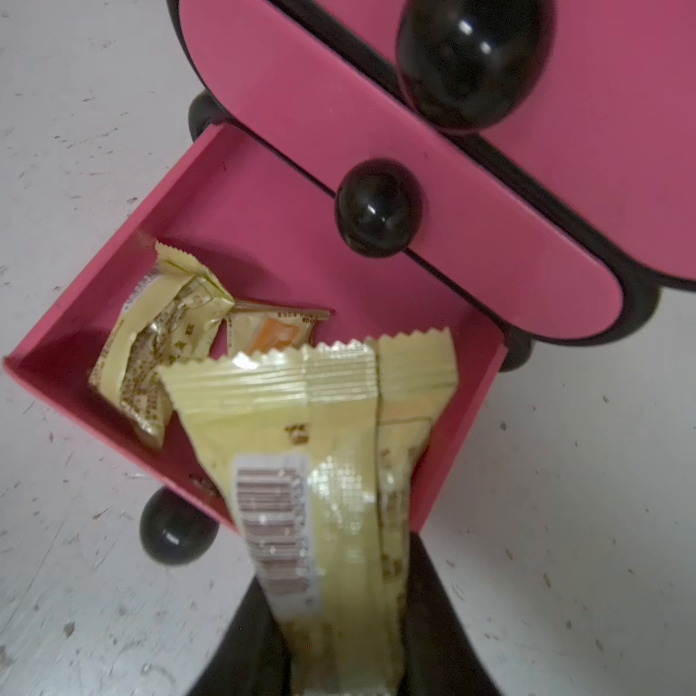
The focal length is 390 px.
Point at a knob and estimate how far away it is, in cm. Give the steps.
Pixel: (470, 49)
Edges: (398, 66), (542, 66)
Apparent span = 542 - 398 = 144 px
Real span ≈ 2.9 cm
Depth = focal length * real span / apparent span = 390 * 2.9 / 144 = 7.9 cm
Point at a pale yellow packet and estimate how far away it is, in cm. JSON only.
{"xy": [180, 303], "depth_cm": 16.5}
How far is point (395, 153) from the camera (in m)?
0.129
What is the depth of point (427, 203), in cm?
13.8
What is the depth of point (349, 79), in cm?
11.7
